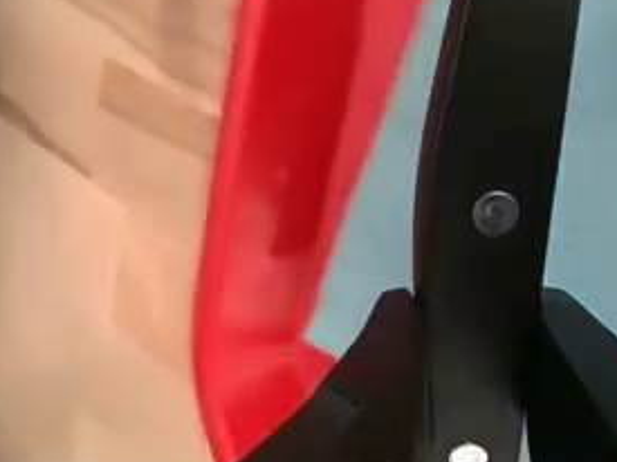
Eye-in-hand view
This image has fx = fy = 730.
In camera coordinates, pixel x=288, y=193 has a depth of 18.2 centimetres.
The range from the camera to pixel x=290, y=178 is 18.0 centimetres.
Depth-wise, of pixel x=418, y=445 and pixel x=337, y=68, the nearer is pixel x=418, y=445.
